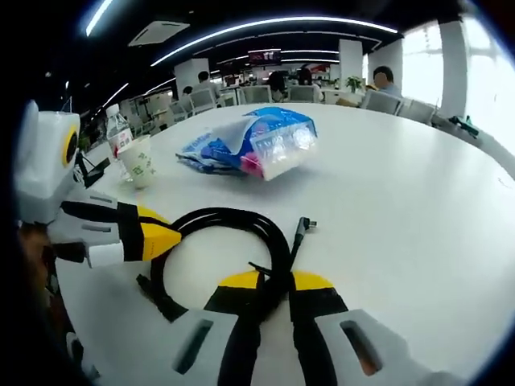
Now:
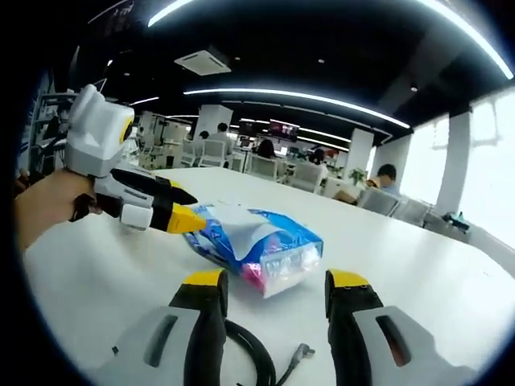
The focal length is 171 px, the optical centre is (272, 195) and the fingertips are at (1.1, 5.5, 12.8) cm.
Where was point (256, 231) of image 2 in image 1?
[246, 125]
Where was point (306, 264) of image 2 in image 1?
[301, 144]
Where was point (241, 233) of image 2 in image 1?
[234, 133]
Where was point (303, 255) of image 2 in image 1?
[295, 134]
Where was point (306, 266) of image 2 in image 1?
[302, 145]
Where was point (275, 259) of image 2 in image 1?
[266, 139]
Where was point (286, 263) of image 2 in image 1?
[278, 142]
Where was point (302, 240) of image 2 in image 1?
[290, 119]
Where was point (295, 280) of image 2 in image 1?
[294, 159]
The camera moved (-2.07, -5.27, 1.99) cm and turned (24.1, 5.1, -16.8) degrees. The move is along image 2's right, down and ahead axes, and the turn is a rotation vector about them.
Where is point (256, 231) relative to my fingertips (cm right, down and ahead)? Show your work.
In image 1: (246, 125)
Lens distortion: too large to triangulate
Depth ~ 19.6 cm
Right of the camera = (x - centre x) * depth / focal length = (256 - 272) * 19.6 / 171 = -1.8 cm
Down from the camera = (y - centre y) * depth / focal length = (231 - 195) * 19.6 / 171 = 4.1 cm
From the fingertips = (right, down, depth) - fingertips = (-1.8, 4.1, 19.6) - (1.1, 5.5, 12.8) = (-2.9, -1.4, 6.8) cm
Between the fingers? no
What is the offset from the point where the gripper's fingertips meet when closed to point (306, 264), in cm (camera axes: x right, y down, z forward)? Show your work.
In image 1: (301, 144)
Lens distortion: too large to triangulate
Depth ~ 19.8 cm
Right of the camera ~ 4.2 cm
Down from the camera ~ 8.6 cm
From the fingertips = (right, down, depth) - fingertips = (4.2, 8.6, 19.8) - (1.1, 5.5, 12.8) = (3.1, 3.1, 7.0) cm
Between the fingers? no
